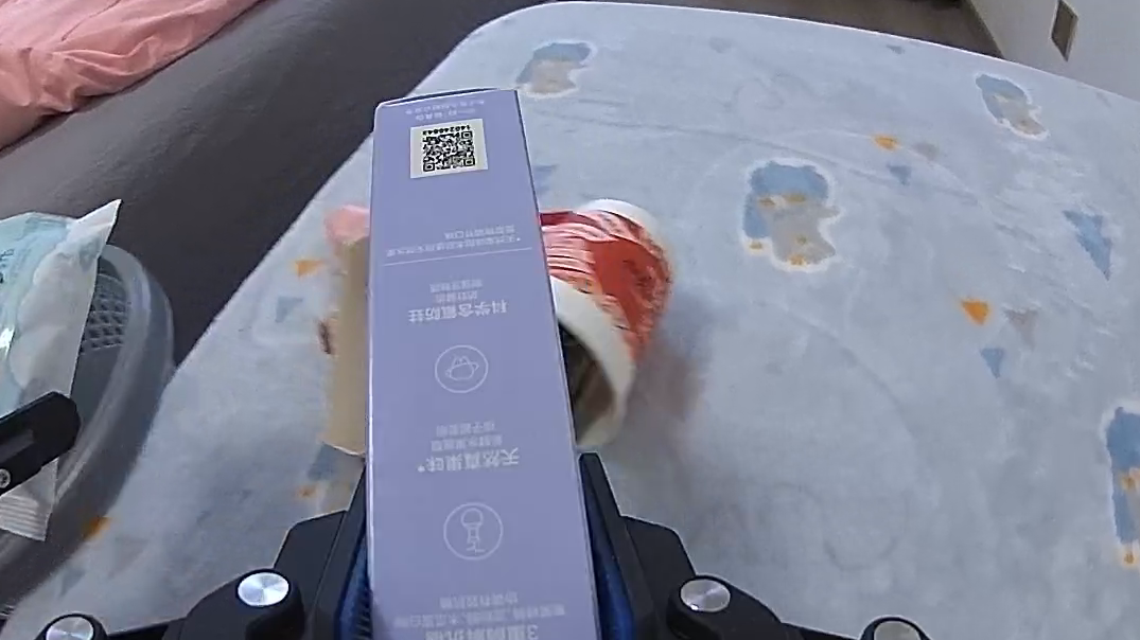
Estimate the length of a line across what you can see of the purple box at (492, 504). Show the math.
Actual size ≈ 3.1 cm
Opposite edges: (369, 515), (582, 496)
Size in pixels = sqrt((582 - 369)^2 + (515 - 496)^2) = 214 px
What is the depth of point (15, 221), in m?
0.194
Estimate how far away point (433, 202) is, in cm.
11.7
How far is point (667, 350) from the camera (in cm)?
26.4
